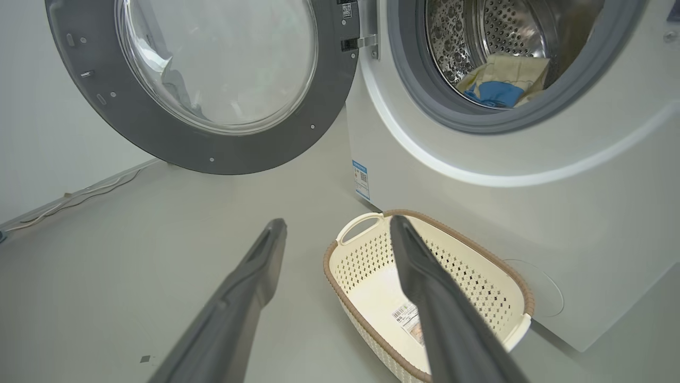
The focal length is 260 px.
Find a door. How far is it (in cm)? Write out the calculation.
Location: (159, 133)
Opposite edges: (77, 87), (350, 87)
Size in the image = 350 - 77 = 273 px
Actual size: about 41.3 cm
Depth = focal length * actual size / size in the image = 260 * 41.3 / 273 = 39.3 cm
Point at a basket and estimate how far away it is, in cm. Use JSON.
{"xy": [489, 287], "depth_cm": 41.6}
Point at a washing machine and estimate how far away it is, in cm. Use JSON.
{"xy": [478, 212], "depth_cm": 42.9}
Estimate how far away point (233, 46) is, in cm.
38.2
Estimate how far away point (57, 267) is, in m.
0.708
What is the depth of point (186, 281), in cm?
60.7
